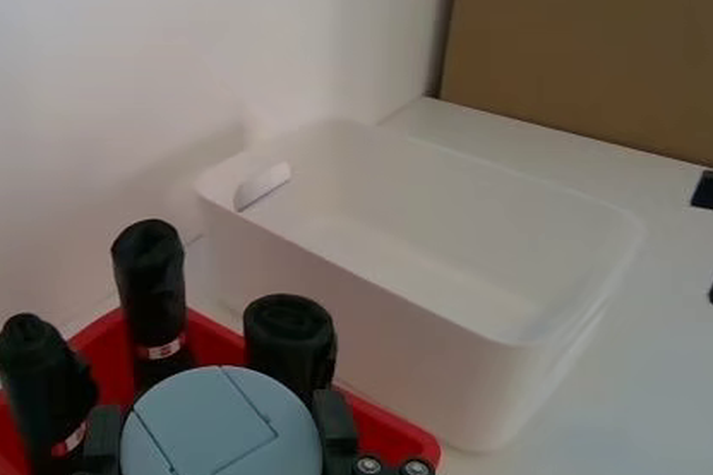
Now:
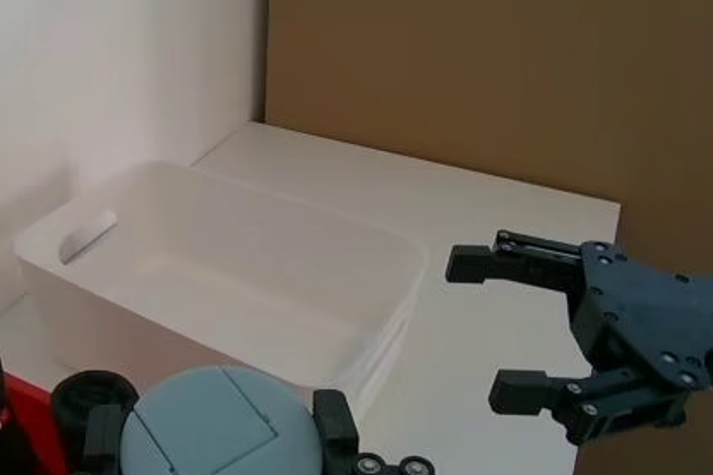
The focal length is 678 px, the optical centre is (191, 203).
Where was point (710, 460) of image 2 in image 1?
out of view
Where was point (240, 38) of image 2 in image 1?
[426, 5]
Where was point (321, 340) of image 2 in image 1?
[503, 316]
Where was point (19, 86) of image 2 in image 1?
[210, 31]
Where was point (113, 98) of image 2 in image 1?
[296, 54]
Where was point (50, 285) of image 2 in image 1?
[229, 224]
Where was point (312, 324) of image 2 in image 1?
[494, 299]
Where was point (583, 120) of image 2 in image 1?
out of view
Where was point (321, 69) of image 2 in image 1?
[513, 41]
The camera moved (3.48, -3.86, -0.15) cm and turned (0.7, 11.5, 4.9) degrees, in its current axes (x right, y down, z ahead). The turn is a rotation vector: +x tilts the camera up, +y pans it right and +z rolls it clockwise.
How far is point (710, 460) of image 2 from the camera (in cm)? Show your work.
In image 1: out of view, so can't triangulate
Depth ≈ 87.8 cm
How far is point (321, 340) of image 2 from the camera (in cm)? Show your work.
In image 1: (503, 316)
Lens distortion: small
Corrected for the turn = (503, 316) rotated by (-0.7, -11.5, -4.9) degrees = (359, 297)
Shift in y = 297 − 340 = -43 px
Pixels from centre = 297 − 203 = 94 px
Depth = (focal length × move down − pixels from centre × move ahead) / shift = (678 × (-3.86) − 94 × (-0.15)) / (-43) = (-2617.08 − (-14.1)) / (-43) = -2602.98 / (-43) = 60.5 cm
